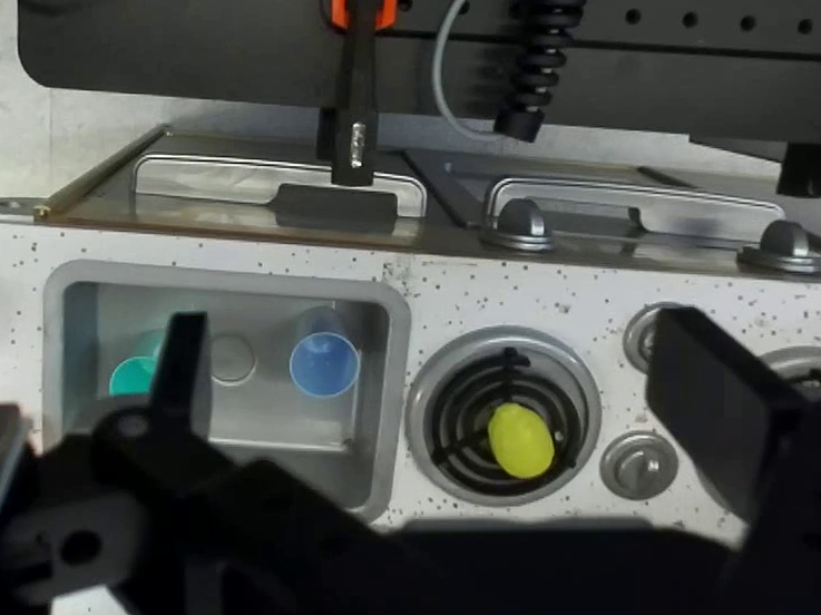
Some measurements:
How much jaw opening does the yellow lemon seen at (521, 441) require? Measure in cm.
3.8 cm, roughly.
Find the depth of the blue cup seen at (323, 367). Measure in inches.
That's 22.2 in.
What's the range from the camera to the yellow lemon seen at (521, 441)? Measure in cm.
Looks like 52.5 cm.
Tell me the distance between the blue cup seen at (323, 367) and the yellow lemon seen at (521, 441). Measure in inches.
Estimated: 5.4 in.
